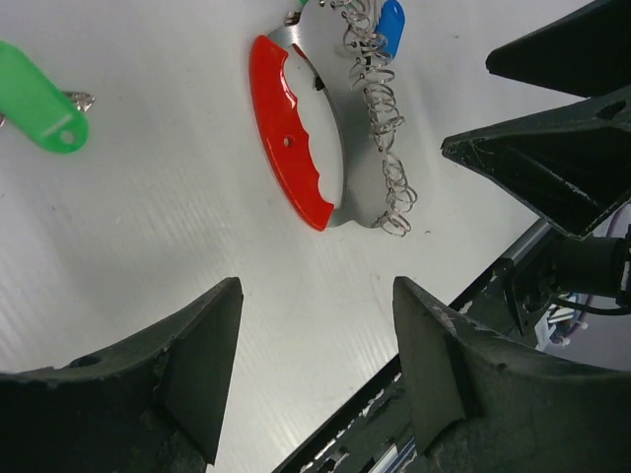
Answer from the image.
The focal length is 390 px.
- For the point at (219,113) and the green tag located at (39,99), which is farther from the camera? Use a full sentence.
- When the point at (219,113) and the green tag located at (39,99) are compared by camera distance, the farther is the point at (219,113).
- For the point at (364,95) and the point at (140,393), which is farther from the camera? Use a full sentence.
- When the point at (364,95) and the point at (140,393) are compared by camera distance, the farther is the point at (364,95).
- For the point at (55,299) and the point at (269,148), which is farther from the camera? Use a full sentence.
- When the point at (55,299) and the point at (269,148) are compared by camera distance, the farther is the point at (269,148).
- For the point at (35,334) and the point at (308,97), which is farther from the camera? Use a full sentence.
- When the point at (35,334) and the point at (308,97) are compared by camera distance, the farther is the point at (308,97).
